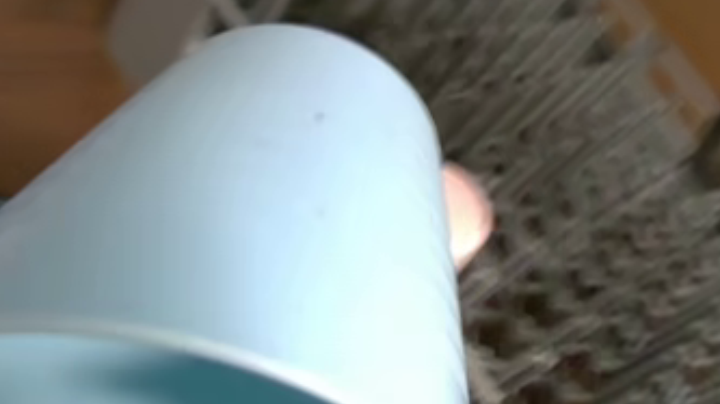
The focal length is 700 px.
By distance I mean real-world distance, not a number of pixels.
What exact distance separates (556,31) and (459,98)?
6.27 inches

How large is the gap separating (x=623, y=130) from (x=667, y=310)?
205mm

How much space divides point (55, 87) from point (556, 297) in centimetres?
35.7

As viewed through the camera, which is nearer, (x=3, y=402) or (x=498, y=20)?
(x=3, y=402)

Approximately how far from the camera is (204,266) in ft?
0.240

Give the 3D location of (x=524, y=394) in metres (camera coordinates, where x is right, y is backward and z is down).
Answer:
(0.108, -0.450, 0.127)

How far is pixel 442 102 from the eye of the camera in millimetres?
575

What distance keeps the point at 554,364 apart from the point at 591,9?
41.2 cm

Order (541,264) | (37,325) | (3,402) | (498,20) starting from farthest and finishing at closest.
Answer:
(498,20) > (541,264) > (3,402) > (37,325)

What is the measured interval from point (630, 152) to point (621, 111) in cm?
4.9

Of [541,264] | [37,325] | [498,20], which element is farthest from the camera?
[498,20]

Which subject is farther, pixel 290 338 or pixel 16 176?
pixel 16 176

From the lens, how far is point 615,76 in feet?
2.276

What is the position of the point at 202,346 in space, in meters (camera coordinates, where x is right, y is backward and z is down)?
(-0.014, -0.066, 0.013)

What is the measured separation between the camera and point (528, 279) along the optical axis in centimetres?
51.2

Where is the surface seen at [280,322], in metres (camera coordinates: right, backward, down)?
(-0.007, -0.069, 0.012)

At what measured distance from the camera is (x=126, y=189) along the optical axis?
0.086 m

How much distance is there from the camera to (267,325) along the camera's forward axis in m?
0.068

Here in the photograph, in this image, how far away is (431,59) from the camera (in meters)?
0.591

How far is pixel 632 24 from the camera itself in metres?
0.700

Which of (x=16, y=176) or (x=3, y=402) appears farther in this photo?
(x=16, y=176)

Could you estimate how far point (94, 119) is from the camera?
0.426 m

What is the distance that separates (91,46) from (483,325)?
0.991 feet
